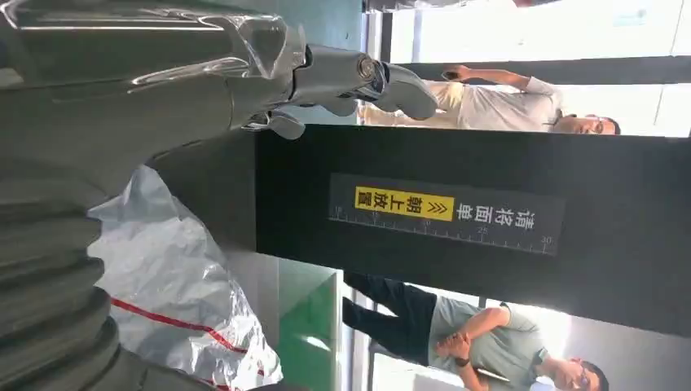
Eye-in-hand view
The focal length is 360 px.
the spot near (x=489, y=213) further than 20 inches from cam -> Nope.
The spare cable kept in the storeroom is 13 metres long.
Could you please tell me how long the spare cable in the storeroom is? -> The spare cable is 13 metres long.
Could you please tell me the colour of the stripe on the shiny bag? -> The stripe on the bag is red.
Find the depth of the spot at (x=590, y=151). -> That's 10.6 inches.
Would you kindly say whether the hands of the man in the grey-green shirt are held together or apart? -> His hands are held together in front of him.
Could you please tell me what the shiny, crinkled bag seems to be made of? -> The bag seems to be made of thin plastic.
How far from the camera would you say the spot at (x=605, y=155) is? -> Around 10.4 inches.
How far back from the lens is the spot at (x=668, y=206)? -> The spot at (x=668, y=206) sits about 10.1 inches away.
